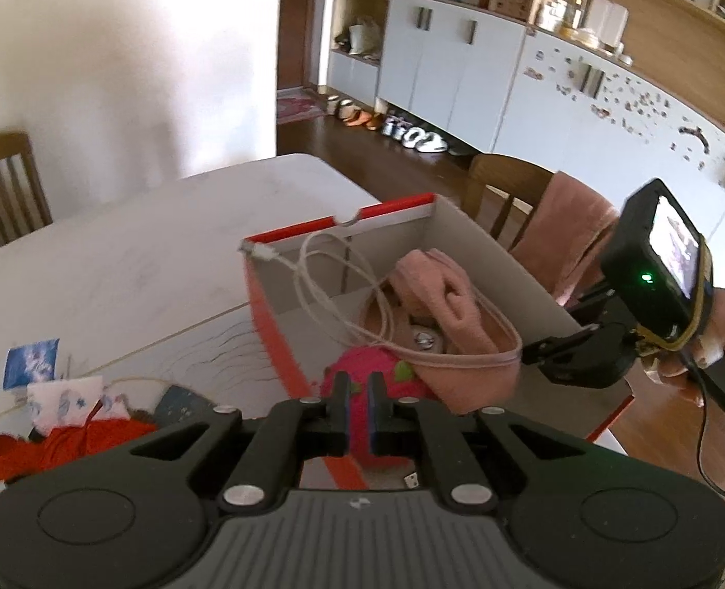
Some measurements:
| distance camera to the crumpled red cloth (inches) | 8 |
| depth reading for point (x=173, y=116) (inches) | 40 |
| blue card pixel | (x=31, y=363) |
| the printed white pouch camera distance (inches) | 10 |
